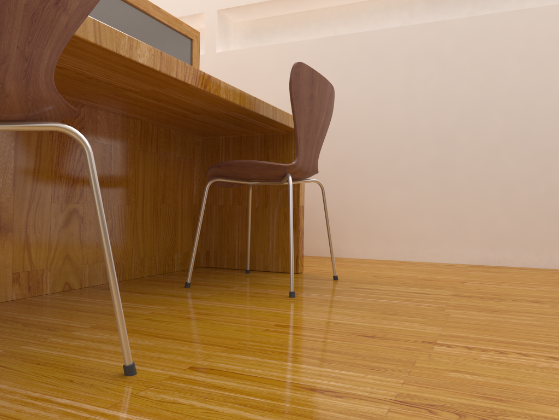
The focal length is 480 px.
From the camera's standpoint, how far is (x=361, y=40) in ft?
8.49

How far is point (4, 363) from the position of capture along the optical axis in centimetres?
75

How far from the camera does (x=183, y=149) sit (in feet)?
6.39

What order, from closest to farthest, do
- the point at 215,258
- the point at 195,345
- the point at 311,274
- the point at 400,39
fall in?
the point at 195,345 < the point at 311,274 < the point at 215,258 < the point at 400,39

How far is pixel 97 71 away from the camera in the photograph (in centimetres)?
111

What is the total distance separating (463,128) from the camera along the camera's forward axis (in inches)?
93.3

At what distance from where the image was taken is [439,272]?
2.03 meters

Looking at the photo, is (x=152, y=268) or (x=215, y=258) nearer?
(x=152, y=268)

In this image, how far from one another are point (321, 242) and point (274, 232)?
0.77 metres

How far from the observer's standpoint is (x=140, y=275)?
1.73m

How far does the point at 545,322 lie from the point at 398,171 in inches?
58.1

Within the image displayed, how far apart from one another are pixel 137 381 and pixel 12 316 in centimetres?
57

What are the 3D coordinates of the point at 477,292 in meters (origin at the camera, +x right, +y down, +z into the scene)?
(0.62, 0.26, 1.52)

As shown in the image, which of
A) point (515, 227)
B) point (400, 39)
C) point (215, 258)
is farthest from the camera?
point (400, 39)

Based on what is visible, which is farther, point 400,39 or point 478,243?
point 400,39

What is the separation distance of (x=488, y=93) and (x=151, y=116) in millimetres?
1613

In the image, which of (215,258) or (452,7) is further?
(452,7)

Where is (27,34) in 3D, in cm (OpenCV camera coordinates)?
(-30, -21, 58)

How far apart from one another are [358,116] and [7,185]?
1.80m

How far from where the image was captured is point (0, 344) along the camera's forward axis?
86cm

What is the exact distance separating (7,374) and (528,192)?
2.22 meters

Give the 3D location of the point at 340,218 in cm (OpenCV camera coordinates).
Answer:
(33, 5, 262)

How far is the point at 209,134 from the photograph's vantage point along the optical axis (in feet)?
6.60
